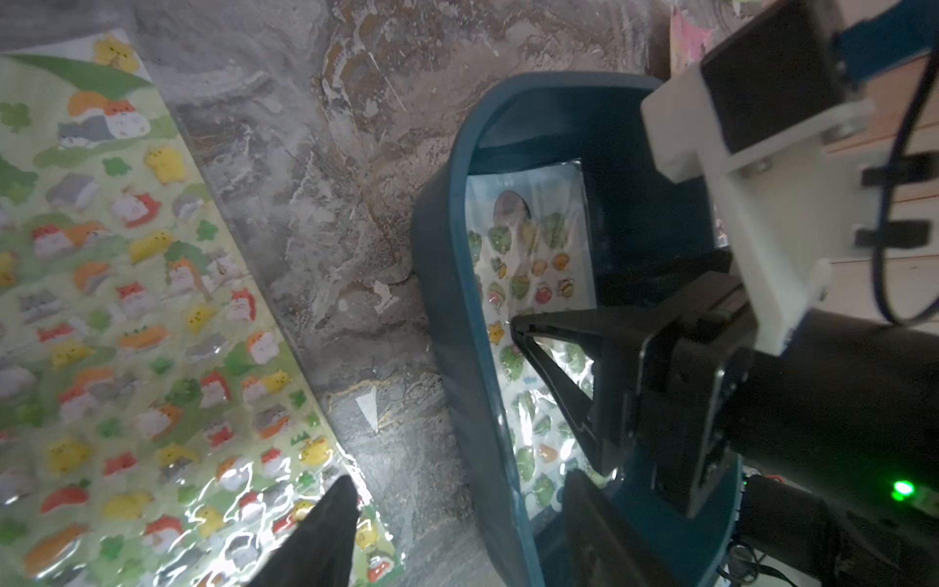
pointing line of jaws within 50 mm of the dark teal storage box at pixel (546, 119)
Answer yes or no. no
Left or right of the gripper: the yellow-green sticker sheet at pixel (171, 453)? left
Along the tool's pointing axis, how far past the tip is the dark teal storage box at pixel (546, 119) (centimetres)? 10.0
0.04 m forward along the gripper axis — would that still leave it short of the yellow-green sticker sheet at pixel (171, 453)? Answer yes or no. no
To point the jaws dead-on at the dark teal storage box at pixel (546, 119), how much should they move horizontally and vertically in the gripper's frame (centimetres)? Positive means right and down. (3.7, -8.9)
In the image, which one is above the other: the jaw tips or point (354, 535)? the jaw tips
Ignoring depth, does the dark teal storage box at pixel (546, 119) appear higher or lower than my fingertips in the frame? higher
